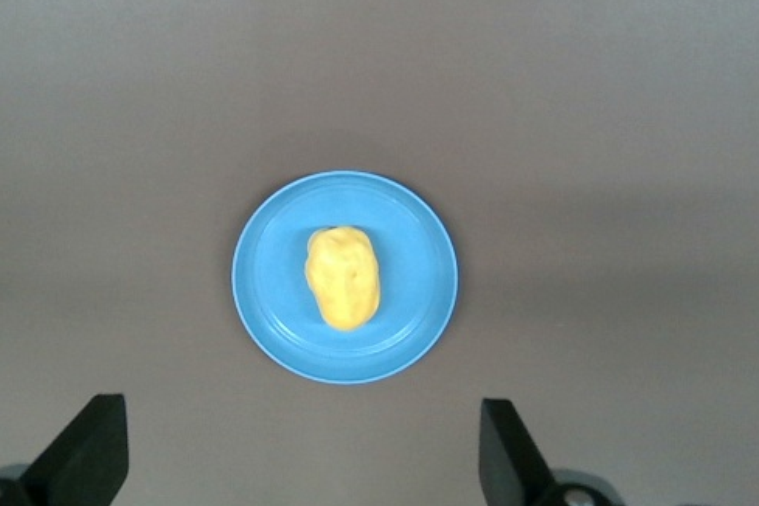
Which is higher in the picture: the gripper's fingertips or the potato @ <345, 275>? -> the potato @ <345, 275>
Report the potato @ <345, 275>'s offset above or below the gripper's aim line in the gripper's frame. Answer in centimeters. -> 4.6 centimeters down
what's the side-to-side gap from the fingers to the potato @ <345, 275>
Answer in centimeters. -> 1.1 centimeters right
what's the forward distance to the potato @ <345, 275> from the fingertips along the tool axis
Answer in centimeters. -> approx. 32.6 centimeters
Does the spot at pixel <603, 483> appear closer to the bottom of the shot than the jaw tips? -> yes
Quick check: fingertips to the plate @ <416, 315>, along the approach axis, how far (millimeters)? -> approx. 373 millimeters
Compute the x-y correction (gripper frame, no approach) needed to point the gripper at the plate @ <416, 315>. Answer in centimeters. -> 7.6 centimeters right, then 9.5 centimeters down
